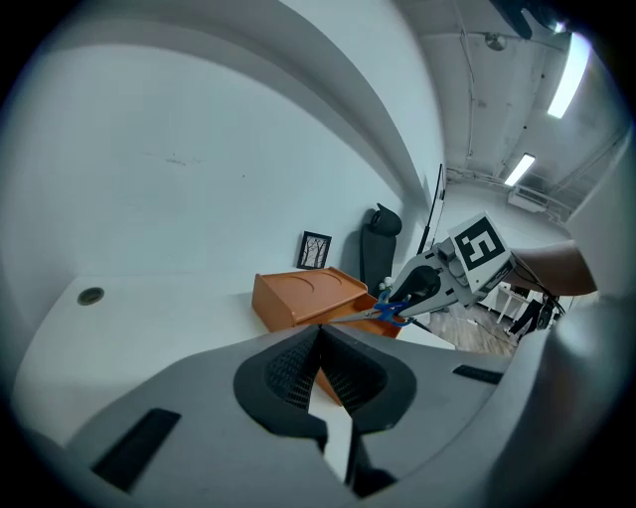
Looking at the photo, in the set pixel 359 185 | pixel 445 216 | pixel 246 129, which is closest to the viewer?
pixel 246 129

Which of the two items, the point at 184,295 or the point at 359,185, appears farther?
the point at 359,185

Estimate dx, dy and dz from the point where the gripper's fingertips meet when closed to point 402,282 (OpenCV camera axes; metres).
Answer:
(0.144, -0.002, 0.140)

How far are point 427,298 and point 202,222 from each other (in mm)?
532

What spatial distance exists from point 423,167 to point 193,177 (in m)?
1.590

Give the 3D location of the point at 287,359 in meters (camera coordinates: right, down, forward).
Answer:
(-0.015, 0.051, 0.063)

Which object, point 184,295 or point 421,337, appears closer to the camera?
point 184,295

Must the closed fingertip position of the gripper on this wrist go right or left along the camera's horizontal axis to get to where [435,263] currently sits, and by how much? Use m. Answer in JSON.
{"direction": "right", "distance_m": 0.186}

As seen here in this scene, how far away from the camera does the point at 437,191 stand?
1.115 meters

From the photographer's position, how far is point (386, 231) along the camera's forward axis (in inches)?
37.74

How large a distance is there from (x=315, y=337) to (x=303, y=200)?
1.767 ft

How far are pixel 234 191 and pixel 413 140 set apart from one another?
111.6cm

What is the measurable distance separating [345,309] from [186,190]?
1.695ft

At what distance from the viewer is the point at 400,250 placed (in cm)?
183.7

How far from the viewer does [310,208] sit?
1.962ft

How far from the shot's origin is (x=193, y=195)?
0.306 meters

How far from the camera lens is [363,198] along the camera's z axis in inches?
33.08

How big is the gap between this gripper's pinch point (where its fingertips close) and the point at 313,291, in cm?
21.9

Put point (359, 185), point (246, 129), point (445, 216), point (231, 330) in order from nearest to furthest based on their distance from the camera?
point (231, 330)
point (246, 129)
point (359, 185)
point (445, 216)

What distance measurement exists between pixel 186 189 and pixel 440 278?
0.571 meters

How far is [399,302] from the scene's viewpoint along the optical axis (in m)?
0.246

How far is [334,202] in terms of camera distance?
0.683 m

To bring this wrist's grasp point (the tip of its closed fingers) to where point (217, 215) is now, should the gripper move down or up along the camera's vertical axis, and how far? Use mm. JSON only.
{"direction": "up", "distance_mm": 161}

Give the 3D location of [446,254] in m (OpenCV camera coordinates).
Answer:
(0.195, 0.001, 0.190)

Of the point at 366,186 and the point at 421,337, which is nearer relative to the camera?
the point at 421,337

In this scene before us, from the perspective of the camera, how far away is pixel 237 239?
0.432 metres

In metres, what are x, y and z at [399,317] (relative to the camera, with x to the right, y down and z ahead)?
(0.137, 0.108, 0.227)
